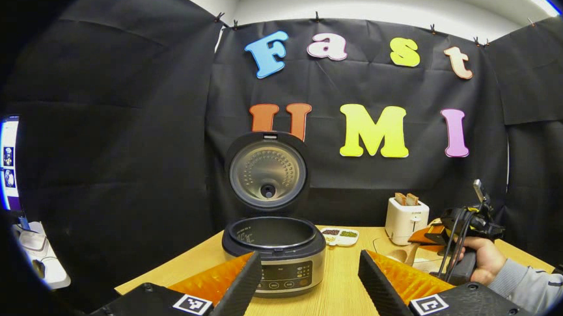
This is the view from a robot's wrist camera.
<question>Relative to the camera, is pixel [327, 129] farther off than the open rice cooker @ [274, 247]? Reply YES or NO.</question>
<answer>YES</answer>
